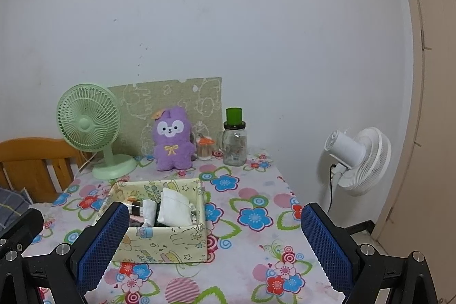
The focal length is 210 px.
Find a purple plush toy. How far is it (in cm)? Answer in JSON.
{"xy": [173, 151], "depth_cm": 67.1}
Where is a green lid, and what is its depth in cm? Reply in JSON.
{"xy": [234, 114], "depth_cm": 64.7}
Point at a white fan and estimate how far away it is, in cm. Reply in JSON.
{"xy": [363, 157], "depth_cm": 65.1}
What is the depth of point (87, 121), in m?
0.518
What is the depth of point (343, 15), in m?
0.644
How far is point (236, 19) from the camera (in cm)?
65.3
